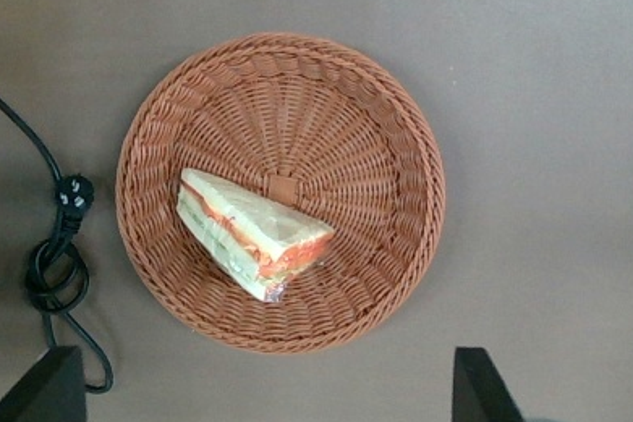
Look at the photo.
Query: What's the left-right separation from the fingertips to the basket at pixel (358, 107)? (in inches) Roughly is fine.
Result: Approximately 2in to the right.
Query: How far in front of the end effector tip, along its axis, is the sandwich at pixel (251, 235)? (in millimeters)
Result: 337mm in the pointing direction.
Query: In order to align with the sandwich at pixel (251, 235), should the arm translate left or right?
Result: Left.
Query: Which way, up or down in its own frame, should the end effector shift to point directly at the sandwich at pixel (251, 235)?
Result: The gripper should go down.
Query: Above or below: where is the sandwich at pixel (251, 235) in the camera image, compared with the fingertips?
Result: The sandwich at pixel (251, 235) appears above the fingertips in the camera image.
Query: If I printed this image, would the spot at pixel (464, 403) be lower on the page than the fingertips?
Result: Yes.
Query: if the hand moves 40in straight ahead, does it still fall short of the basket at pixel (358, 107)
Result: No.
